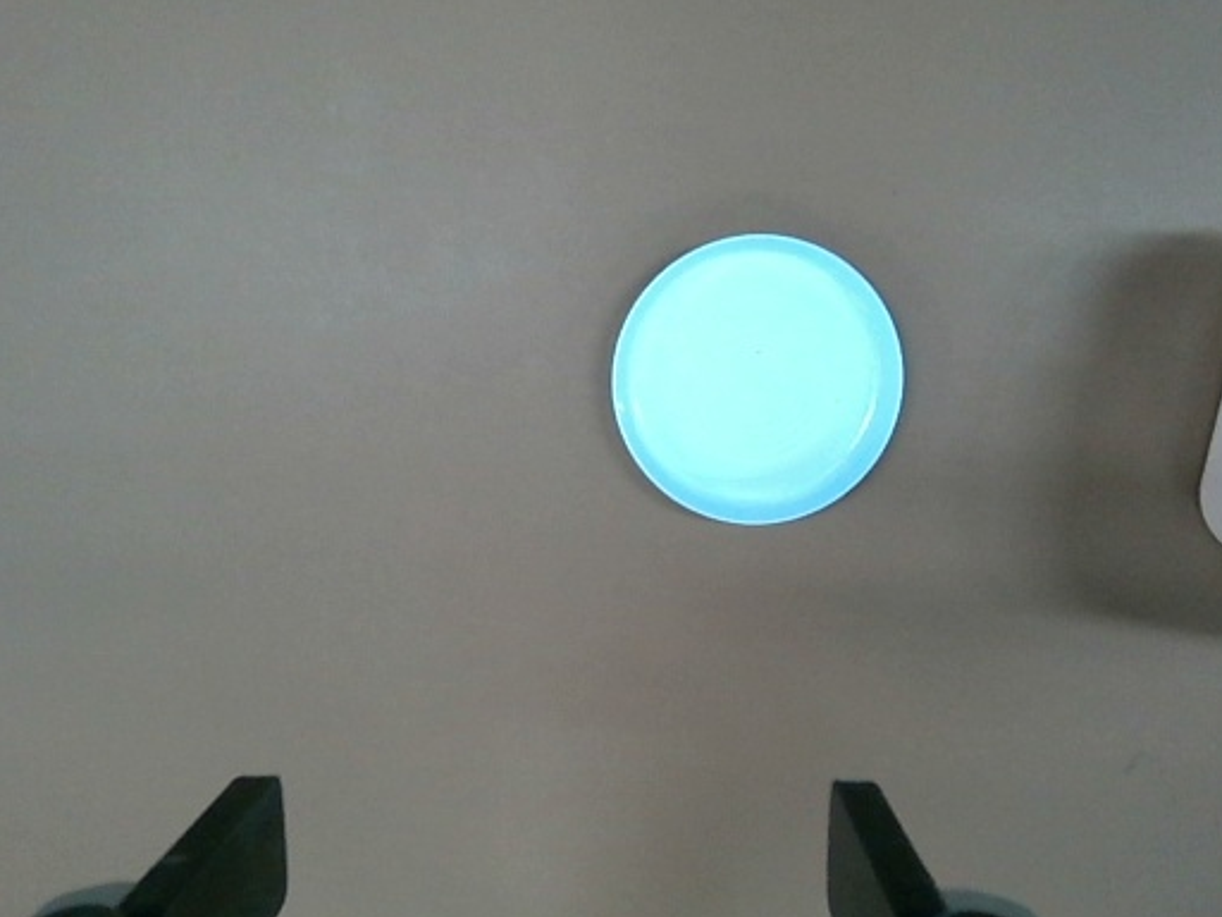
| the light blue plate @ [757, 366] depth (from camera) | 61 cm. |
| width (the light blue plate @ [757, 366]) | 19 cm. |
